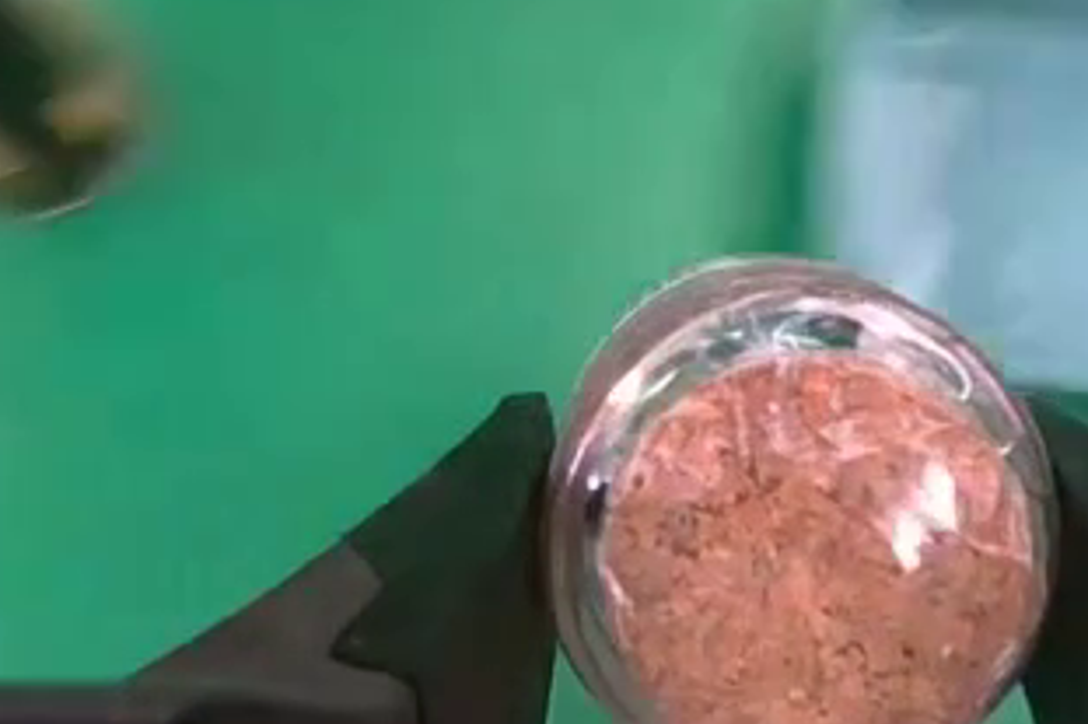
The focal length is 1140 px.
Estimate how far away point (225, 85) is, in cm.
25.8
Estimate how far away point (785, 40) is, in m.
0.28
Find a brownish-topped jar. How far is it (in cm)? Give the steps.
Location: (802, 515)
Endpoints: (573, 421), (1030, 649)
Apparent size = √((1030 - 573)² + (649 - 421)²) = 511 px
Physical size ≈ 3.6 cm
Depth = focal length × physical size / apparent size = 1140 × 3.6 / 511 = 8.0 cm
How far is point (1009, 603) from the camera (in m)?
0.08
